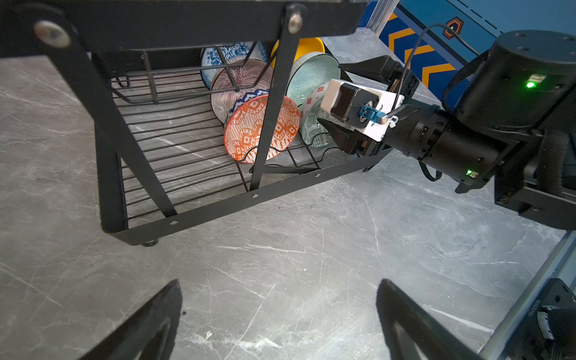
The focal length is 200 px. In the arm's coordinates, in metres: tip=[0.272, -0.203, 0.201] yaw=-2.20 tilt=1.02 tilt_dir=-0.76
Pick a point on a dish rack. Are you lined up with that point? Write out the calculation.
Dish rack: pixel (172, 183)
Going straight down, the gripper lands at: (246, 300)
Gap right in the image ≈ -0.119 m
Gap up in the image ≈ 0.141 m
Image right, in the arm's axes = (cos(yaw), sin(yaw)) = (cos(-2.20), sin(-2.20)) = (-0.589, -0.808)
Image up, in the arm's axes = (-sin(yaw), cos(yaw)) = (0.808, -0.589)
Move = gap right × image right + gap up × image up = -0.119 × (-0.589, -0.808) + 0.141 × (0.808, -0.589) = (0.184, 0.013) m
Target = tip + move = (0.272, -0.203) + (0.184, 0.013) = (0.456, -0.190) m
Length of the move = √(0.184² + 0.013²) = 0.184 m
Lined up (within 0.02 m)? 0.184 ≥ 0.02, so no
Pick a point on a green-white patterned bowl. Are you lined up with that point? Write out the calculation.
Green-white patterned bowl: pixel (315, 69)
Going straight down, the gripper lands at: (246, 300)
Gap right in the image ≈ 0.088 m
Gap up in the image ≈ 0.331 m
Image right, in the arm's axes = (cos(yaw), sin(yaw)) = (cos(-2.20), sin(-2.20)) = (-0.589, -0.808)
Image up, in the arm's axes = (-sin(yaw), cos(yaw)) = (0.808, -0.589)
Move = gap right × image right + gap up × image up = 0.088 × (-0.589, -0.808) + 0.331 × (0.808, -0.589) = (0.216, -0.266) m
Target = tip + move = (0.272, -0.203) + (0.216, -0.266) = (0.488, -0.469) m
Length of the move = √(0.216² + (-0.266)²) = 0.343 m
Lined up (within 0.02 m)? 0.343 ≥ 0.02, so no
